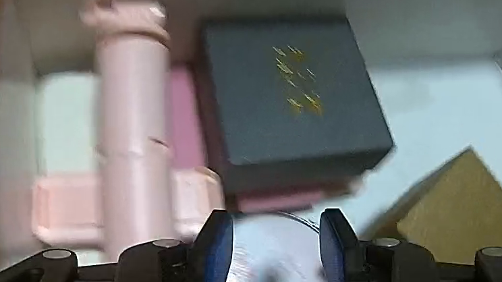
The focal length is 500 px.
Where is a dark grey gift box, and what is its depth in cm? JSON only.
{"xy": [292, 113], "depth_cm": 21.0}
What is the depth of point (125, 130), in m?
0.17
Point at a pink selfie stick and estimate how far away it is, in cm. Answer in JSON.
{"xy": [131, 37], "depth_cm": 18.5}
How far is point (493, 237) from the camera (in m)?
0.18
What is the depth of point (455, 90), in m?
0.31
